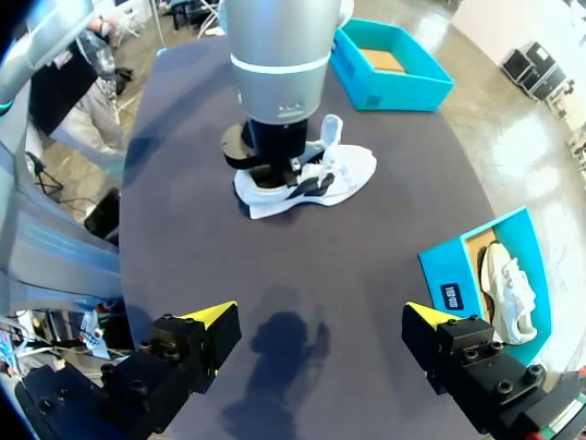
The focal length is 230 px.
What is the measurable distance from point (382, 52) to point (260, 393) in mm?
1133

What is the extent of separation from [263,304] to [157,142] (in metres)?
0.48

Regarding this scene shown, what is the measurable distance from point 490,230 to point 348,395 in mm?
557

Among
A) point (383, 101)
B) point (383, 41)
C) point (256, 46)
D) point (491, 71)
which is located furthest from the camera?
point (491, 71)

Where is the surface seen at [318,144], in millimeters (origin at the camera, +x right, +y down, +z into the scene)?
(44, -137, 398)

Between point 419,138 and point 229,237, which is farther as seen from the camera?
point 419,138

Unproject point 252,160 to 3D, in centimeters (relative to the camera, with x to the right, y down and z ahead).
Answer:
(-5.6, -7.9, 29.6)

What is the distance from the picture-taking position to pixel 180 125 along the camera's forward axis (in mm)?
521

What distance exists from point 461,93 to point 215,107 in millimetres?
2869

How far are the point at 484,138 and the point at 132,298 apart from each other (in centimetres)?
285.2

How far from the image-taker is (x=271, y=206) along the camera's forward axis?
16.82 inches

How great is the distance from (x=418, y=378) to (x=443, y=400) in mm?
121

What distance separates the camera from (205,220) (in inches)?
17.45

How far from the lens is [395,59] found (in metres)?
0.67

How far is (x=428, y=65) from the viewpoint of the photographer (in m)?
0.53

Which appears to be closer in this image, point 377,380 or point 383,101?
point 377,380

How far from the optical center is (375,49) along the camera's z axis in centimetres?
68.5

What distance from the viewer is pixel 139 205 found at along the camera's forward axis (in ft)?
1.46

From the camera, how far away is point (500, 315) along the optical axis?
1.146 feet

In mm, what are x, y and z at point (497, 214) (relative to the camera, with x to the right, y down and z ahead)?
(1734, -60, 1387)

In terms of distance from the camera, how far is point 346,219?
457 millimetres

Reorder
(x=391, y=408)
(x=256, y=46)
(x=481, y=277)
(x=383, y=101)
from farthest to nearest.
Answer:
(x=383, y=101) → (x=481, y=277) → (x=391, y=408) → (x=256, y=46)

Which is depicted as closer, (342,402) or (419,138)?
(342,402)
